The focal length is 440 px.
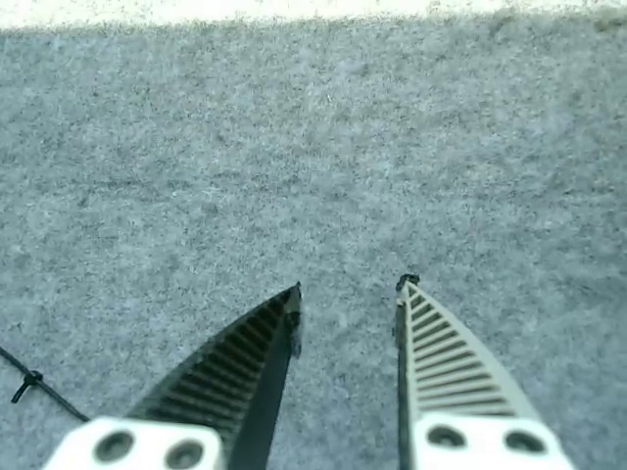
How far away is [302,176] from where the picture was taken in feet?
0.604

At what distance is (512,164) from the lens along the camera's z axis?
171 mm

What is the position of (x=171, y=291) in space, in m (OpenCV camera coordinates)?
(-0.057, 0.023, 0.180)

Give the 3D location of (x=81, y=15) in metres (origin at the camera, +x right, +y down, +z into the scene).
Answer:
(-0.120, -0.114, 0.230)

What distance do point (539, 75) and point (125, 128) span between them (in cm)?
18.0

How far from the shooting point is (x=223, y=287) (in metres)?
0.177

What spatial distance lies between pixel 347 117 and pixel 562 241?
0.314 feet

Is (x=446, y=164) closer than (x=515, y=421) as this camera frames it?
No

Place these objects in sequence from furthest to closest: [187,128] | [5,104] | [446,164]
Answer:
1. [5,104]
2. [187,128]
3. [446,164]

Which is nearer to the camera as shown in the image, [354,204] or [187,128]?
[354,204]

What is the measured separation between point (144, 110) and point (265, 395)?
0.156m

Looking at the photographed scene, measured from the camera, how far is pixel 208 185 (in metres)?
0.191

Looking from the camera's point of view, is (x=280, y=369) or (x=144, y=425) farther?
(x=280, y=369)

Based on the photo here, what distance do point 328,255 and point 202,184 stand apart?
0.211 ft

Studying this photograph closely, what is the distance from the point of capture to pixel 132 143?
0.203 meters

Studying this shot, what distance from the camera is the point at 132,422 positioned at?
7.9cm

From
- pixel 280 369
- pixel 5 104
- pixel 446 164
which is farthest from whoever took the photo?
pixel 5 104

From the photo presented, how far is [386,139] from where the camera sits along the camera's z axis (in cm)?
18.2

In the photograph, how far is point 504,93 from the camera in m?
0.179

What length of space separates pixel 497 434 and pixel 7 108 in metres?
0.254

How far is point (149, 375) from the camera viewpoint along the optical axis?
173mm

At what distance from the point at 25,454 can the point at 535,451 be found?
18.6 centimetres

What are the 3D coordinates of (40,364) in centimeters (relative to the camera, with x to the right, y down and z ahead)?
(-11.1, 5.4, 18.2)
